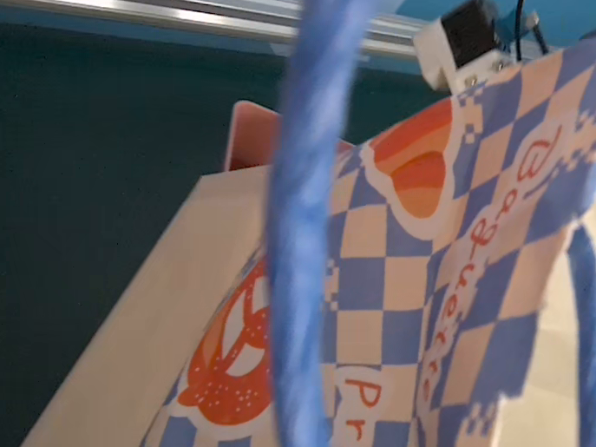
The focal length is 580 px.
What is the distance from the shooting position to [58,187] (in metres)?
0.46

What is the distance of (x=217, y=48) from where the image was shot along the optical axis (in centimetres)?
58.3

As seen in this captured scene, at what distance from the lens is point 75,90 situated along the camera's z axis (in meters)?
0.50

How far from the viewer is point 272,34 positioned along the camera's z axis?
573 millimetres

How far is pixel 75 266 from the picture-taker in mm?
434

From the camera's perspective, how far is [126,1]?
50.6 centimetres

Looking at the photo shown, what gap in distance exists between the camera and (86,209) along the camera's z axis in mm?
458
